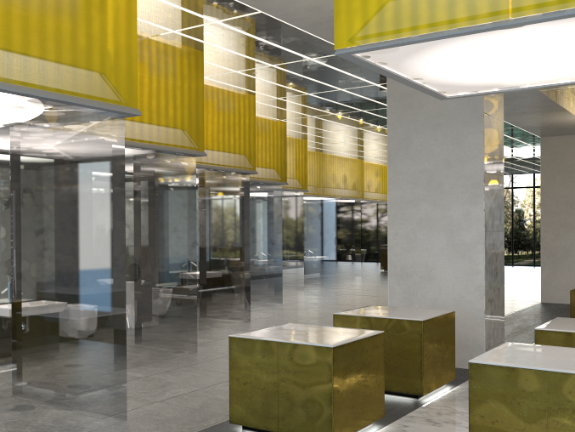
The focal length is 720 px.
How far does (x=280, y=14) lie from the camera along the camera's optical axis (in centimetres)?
1036

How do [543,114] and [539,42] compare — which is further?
[543,114]

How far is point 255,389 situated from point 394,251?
625cm

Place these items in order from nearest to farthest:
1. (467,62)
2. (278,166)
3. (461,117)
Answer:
(467,62), (461,117), (278,166)

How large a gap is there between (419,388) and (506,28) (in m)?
5.55

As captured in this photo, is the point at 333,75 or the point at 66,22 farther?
the point at 333,75

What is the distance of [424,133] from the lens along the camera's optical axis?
46.2ft

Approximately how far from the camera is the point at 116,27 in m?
8.70

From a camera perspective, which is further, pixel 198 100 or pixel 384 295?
pixel 384 295

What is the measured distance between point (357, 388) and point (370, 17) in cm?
409

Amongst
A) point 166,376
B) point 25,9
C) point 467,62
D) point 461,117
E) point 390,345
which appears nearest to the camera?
point 25,9

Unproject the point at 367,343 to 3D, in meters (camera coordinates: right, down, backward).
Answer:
(0.89, 1.51, -9.06)

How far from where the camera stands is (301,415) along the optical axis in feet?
27.3

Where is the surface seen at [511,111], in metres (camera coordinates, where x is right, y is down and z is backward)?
(5.43, -2.61, -20.64)

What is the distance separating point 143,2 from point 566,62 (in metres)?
5.74

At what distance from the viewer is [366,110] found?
22765 mm

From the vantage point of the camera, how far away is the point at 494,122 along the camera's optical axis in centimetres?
1427

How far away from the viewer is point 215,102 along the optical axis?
17.7 meters

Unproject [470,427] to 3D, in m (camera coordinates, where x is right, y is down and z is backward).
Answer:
(1.67, 2.01, -7.56)

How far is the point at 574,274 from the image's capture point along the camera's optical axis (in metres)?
26.2

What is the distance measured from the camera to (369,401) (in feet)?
29.8

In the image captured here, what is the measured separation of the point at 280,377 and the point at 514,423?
2.33 meters

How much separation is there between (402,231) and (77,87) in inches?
305
